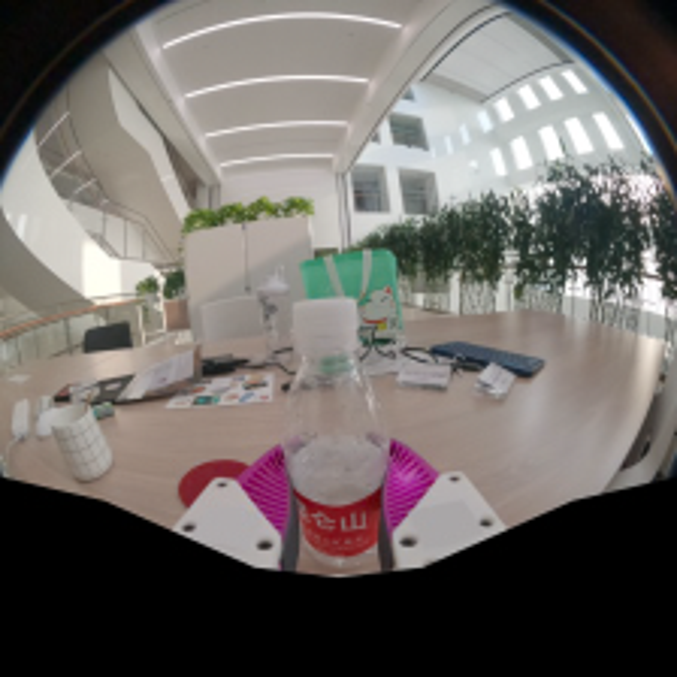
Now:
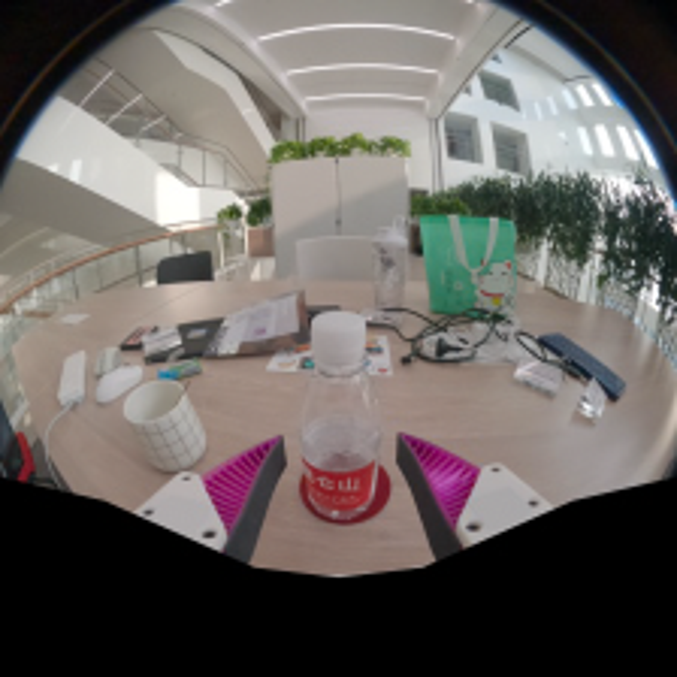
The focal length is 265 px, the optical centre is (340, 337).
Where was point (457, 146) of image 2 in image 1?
[365, 199]
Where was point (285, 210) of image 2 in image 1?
[197, 279]
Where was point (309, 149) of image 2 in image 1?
[219, 216]
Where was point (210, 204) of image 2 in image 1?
[130, 277]
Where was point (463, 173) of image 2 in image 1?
[370, 225]
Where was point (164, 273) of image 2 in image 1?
[90, 342]
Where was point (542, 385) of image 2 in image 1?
[428, 382]
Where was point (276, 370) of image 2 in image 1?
[173, 407]
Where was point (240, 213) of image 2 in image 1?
[157, 285]
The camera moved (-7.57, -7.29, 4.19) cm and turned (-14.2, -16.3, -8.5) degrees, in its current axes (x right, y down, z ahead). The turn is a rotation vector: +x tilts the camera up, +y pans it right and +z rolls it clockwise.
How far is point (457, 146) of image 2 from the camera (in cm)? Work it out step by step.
Same point in image 1: (365, 199)
Lens distortion: too large to triangulate
Depth ≈ 425.1 cm
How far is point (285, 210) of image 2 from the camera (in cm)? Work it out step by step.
Same point in image 1: (197, 279)
Lens distortion: too large to triangulate
Depth ≈ 271.0 cm
